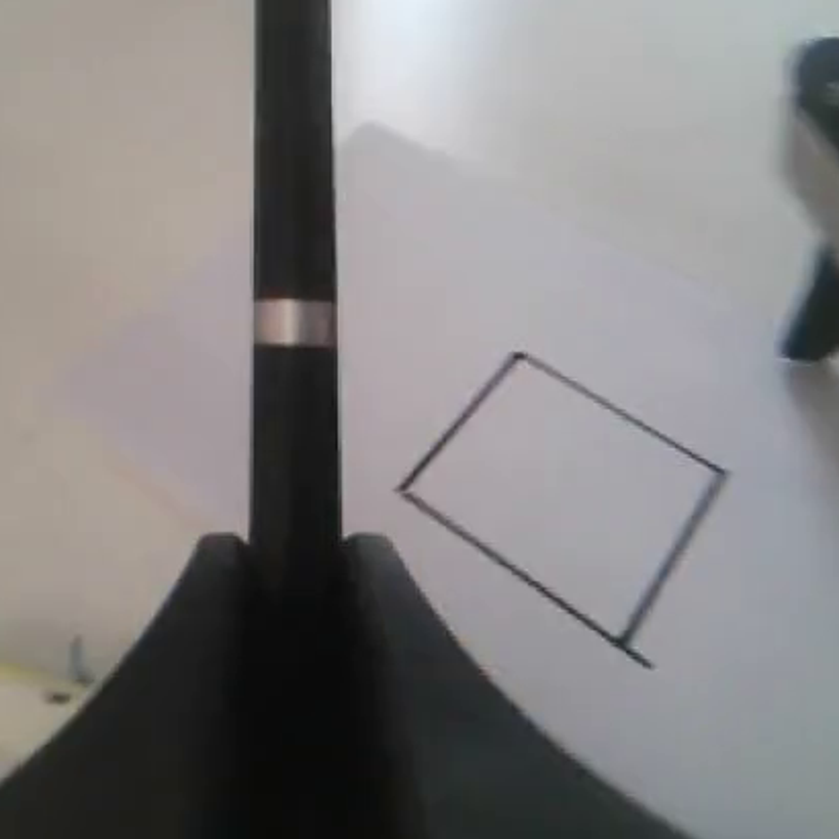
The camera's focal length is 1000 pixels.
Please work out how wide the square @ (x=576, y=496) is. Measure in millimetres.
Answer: about 84 mm
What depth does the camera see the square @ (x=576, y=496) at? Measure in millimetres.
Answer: about 343 mm
